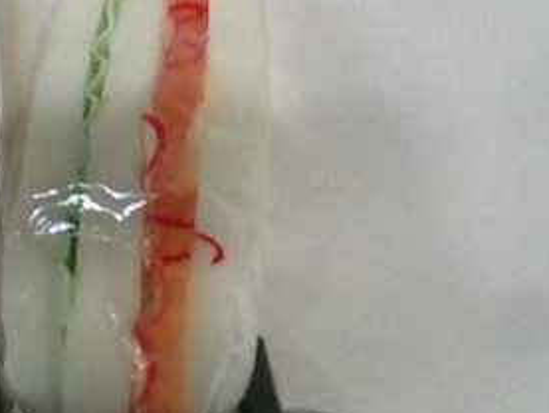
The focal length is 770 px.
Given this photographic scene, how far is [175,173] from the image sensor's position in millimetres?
135

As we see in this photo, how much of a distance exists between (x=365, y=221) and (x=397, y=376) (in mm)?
46

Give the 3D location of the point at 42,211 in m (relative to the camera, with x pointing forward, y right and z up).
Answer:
(0.134, -0.041, -0.001)

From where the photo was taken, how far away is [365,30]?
0.197 metres

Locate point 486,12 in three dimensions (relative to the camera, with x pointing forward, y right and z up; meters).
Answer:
(0.197, 0.054, 0.050)

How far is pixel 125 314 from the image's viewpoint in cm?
12.9

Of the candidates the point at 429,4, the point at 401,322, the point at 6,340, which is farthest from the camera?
the point at 401,322

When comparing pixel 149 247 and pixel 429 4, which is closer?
pixel 149 247

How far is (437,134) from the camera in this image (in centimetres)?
20.6

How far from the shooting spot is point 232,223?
0.135 metres

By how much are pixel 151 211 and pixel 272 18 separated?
83mm

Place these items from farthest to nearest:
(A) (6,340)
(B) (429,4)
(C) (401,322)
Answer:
(C) (401,322), (B) (429,4), (A) (6,340)

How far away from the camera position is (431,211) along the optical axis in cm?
21.2

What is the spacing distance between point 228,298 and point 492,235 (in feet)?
0.346

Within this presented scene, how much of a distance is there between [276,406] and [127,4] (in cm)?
9.1

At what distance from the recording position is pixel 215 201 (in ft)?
0.444

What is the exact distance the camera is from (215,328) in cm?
13.1

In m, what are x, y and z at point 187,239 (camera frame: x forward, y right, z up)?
(0.132, -0.015, -0.005)

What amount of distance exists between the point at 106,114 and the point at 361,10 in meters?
0.083

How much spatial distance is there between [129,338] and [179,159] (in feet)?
0.104

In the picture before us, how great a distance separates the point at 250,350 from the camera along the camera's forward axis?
135mm

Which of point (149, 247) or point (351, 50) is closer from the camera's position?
point (149, 247)
